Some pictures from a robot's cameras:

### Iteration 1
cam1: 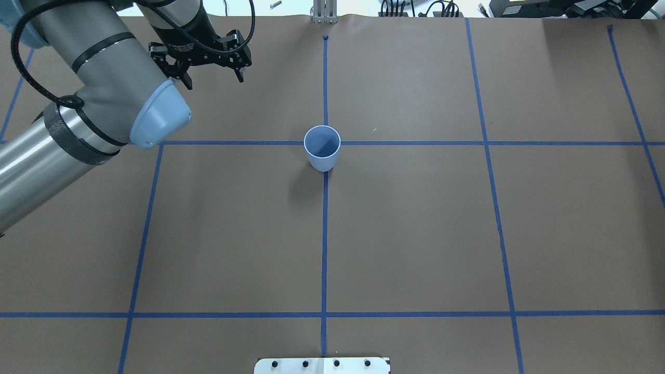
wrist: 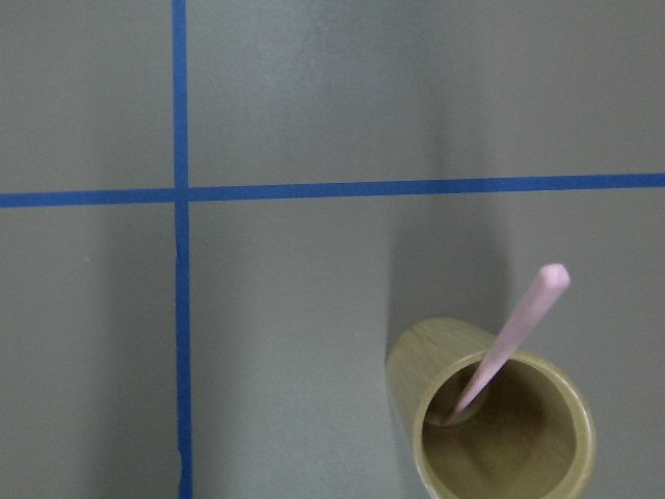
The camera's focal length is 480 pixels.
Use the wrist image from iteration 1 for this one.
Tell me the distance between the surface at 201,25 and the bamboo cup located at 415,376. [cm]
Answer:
Best guess: 28.4 cm.

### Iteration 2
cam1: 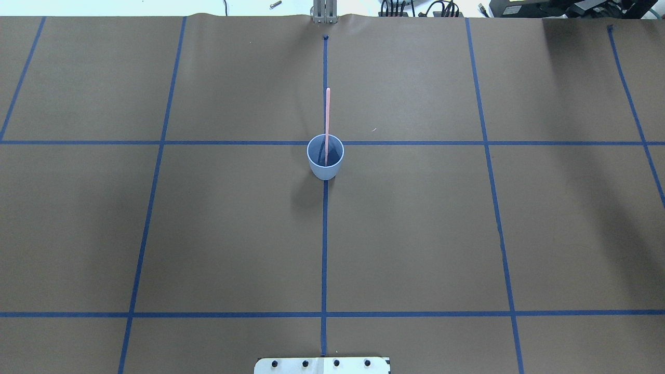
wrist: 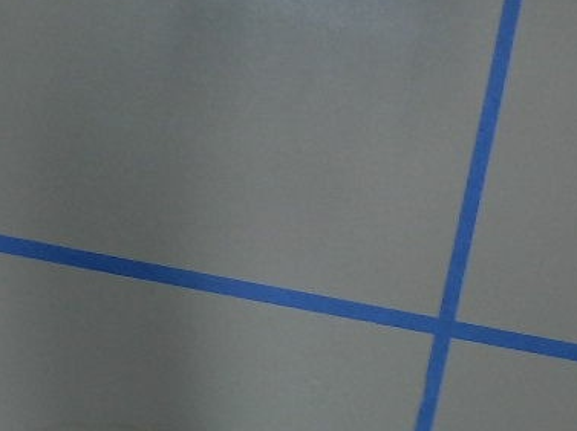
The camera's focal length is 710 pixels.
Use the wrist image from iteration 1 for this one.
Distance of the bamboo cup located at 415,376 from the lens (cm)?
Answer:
Roughly 23.9 cm from the viewpoint.
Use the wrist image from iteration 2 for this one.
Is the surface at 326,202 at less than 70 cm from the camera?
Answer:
Yes.
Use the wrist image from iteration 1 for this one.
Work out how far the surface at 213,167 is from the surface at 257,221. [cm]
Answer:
Somewhere around 5.1 cm.
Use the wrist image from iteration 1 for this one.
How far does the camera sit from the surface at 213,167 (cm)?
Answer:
34.5 cm, roughly.
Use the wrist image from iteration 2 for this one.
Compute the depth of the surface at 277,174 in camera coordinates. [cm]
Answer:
40.4 cm from the camera.
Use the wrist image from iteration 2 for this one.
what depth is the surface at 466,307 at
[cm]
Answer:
Roughly 40.7 cm from the viewpoint.
